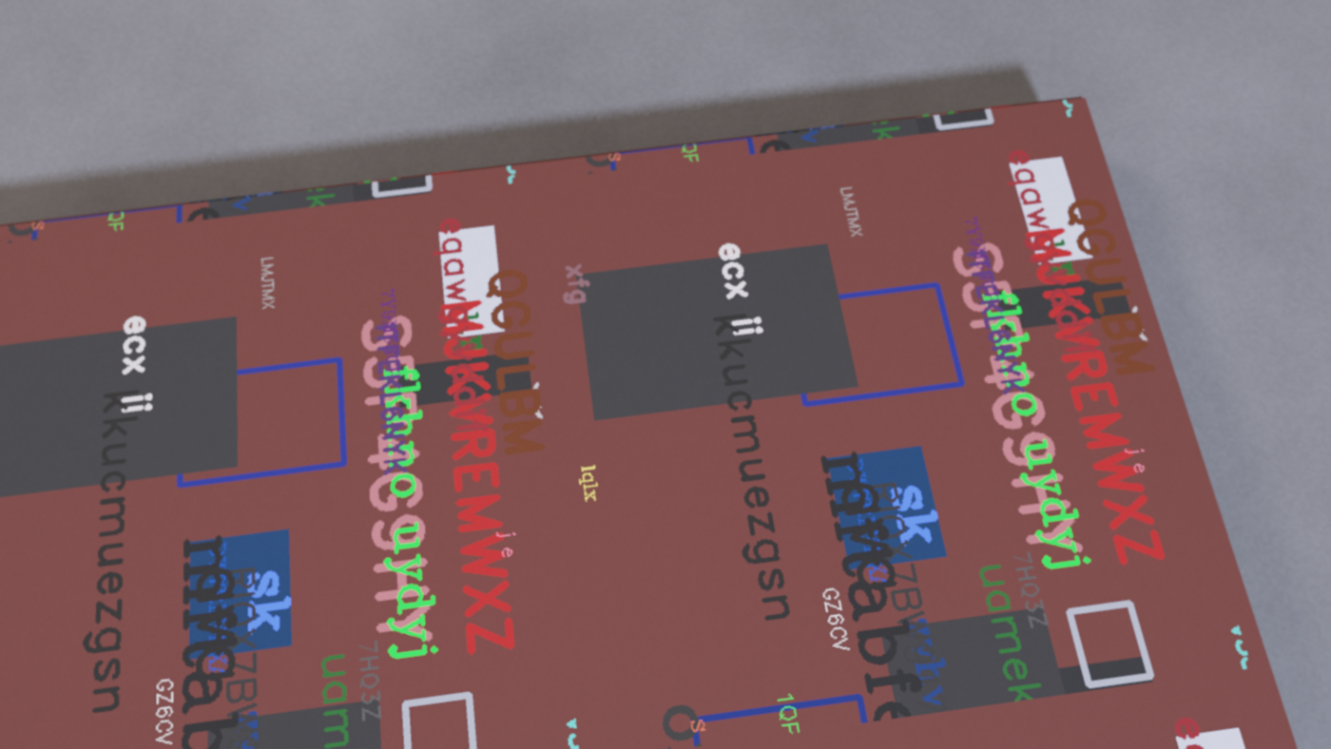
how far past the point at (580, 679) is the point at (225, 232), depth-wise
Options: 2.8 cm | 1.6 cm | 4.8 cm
2.8 cm
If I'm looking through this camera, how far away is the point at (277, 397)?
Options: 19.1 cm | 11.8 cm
19.1 cm
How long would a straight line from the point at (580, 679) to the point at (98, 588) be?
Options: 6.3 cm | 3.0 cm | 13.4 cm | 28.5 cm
6.3 cm
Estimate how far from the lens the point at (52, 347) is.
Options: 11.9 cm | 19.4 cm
19.4 cm
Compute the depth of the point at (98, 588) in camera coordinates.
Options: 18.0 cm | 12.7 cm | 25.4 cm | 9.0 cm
18.0 cm
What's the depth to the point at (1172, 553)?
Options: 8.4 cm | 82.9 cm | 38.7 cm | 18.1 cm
18.1 cm
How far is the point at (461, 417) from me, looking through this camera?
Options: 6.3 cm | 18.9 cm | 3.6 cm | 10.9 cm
18.9 cm
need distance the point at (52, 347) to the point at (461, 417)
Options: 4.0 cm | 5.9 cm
5.9 cm
